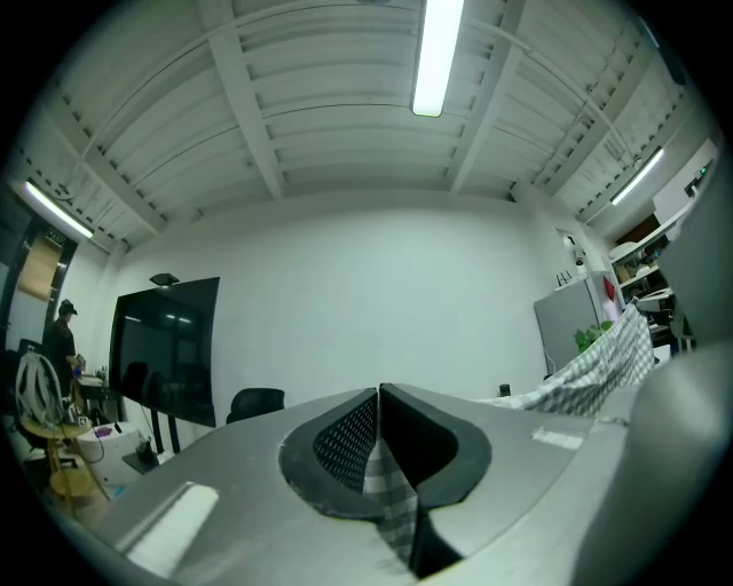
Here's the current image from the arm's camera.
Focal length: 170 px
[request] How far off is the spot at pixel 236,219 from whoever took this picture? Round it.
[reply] Approximately 1.3m
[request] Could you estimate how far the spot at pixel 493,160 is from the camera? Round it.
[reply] Approximately 1.2m
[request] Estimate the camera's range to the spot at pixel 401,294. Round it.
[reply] Approximately 1.1m
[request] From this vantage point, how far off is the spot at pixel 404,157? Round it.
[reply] Approximately 1.3m
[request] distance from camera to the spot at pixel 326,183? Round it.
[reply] Approximately 1.5m
